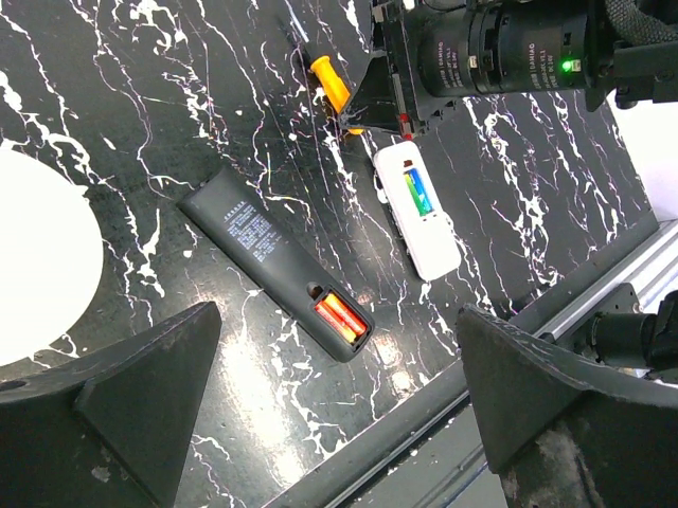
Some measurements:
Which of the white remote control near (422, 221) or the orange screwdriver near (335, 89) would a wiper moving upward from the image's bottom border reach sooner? the white remote control
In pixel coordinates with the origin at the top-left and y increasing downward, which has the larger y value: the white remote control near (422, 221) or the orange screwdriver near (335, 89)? the white remote control
